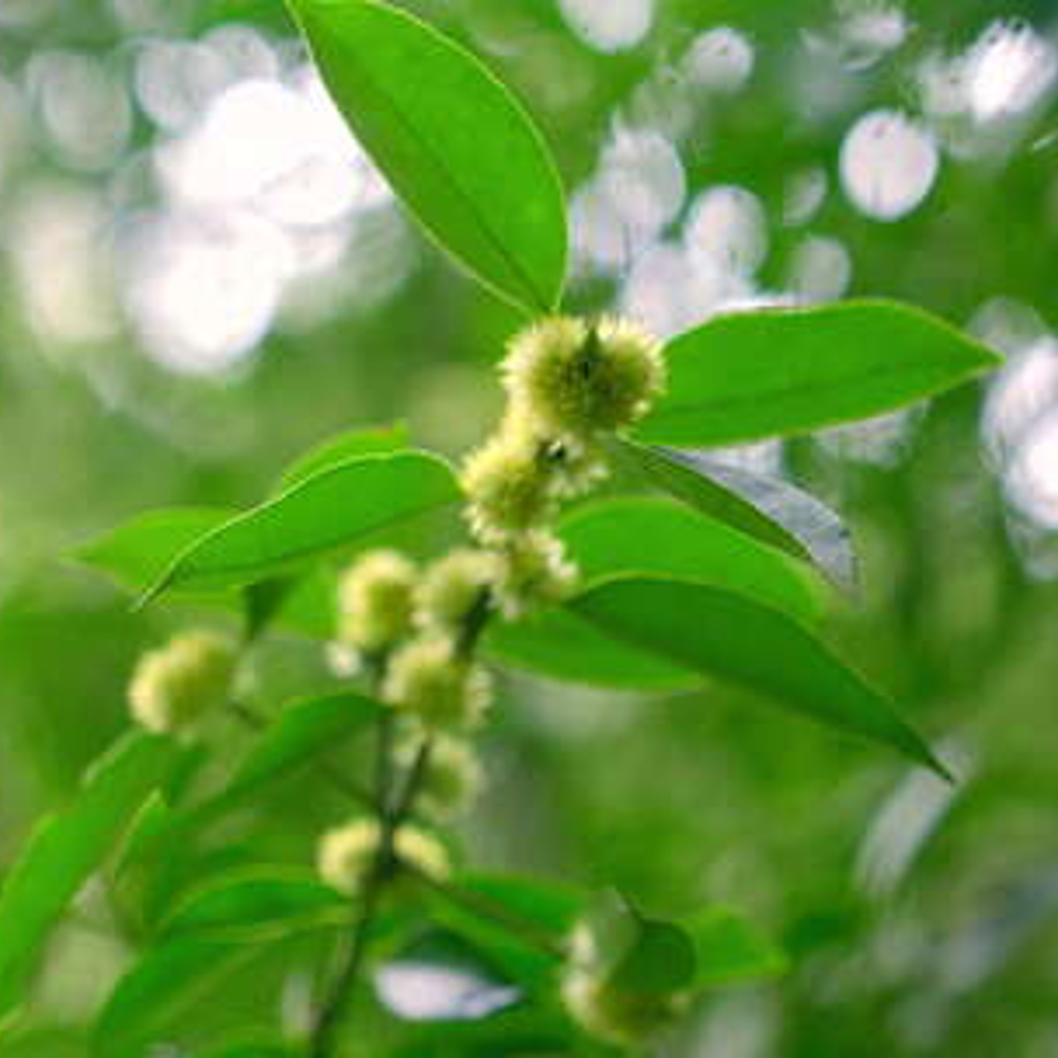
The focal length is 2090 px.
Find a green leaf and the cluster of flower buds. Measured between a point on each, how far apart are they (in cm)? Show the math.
Green leaf: pixel (746, 652), depth ≈ 19.9 cm
Cluster of flower buds: pixel (555, 443), depth ≈ 19.9 cm
Offset across the image ≈ 2.7 cm
Depth offset = 19.9 - 19.9 = 0.0 cm
Straight-line distance = √(offset across the image² + depth offset²) = √(2.7² + 0.0²) = 2.7 cm
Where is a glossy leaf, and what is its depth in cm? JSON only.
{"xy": [805, 370], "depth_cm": 19.6}
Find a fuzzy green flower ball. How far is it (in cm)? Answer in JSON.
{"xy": [582, 377], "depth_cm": 19.6}
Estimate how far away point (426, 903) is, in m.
0.241
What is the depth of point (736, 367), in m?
0.200
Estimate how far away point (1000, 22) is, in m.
0.254
